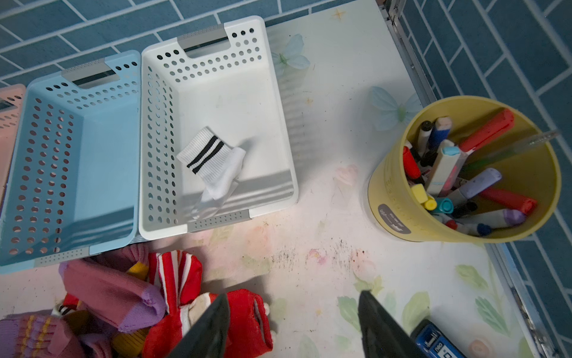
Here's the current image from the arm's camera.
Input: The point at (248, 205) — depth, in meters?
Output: Roughly 0.338 meters from the viewpoint.
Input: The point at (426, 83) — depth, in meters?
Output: Roughly 0.385 meters from the viewpoint.
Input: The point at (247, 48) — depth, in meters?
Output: Roughly 0.372 meters from the viewpoint.
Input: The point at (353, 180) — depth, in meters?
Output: Roughly 0.329 meters from the viewpoint.
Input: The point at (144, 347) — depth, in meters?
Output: Roughly 0.267 meters from the viewpoint.
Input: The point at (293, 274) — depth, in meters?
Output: Roughly 0.301 meters from the viewpoint.
